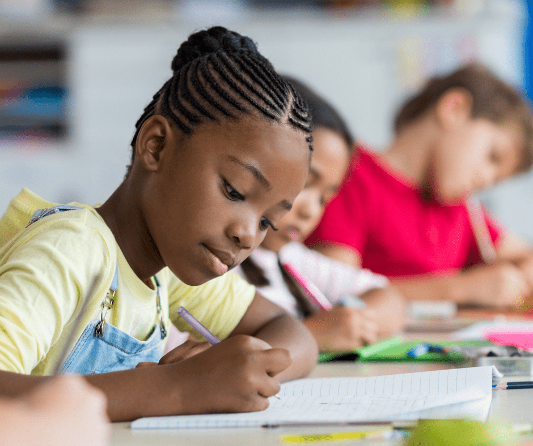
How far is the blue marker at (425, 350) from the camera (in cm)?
183.6
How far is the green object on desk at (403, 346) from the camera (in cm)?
184.8
